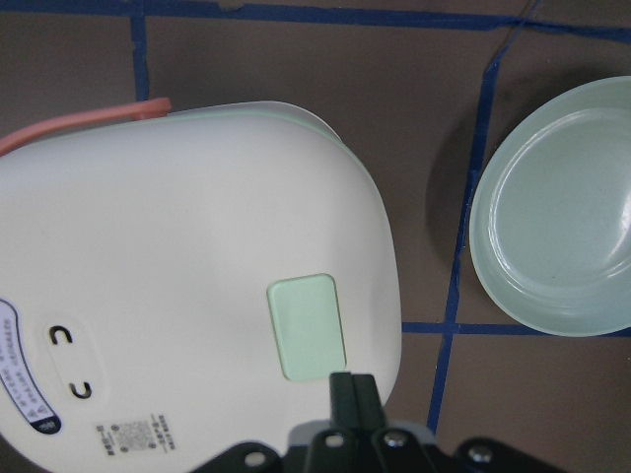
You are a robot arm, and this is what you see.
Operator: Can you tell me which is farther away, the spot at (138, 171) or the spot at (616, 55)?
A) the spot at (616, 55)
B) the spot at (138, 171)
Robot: A)
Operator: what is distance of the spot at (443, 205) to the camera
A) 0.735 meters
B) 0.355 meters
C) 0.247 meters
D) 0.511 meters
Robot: B)
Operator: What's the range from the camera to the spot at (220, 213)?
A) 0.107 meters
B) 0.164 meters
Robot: B)
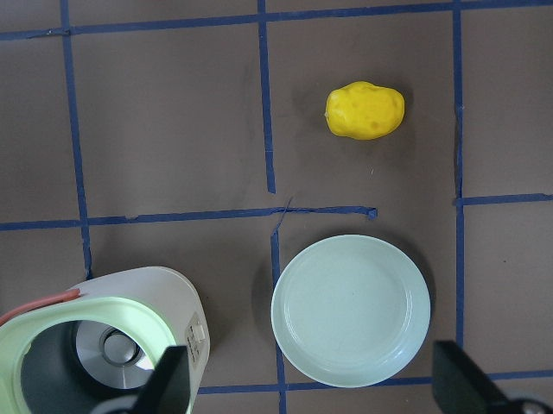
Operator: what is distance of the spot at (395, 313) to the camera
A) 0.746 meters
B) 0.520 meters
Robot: B)
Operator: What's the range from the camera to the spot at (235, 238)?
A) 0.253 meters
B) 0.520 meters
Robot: B)
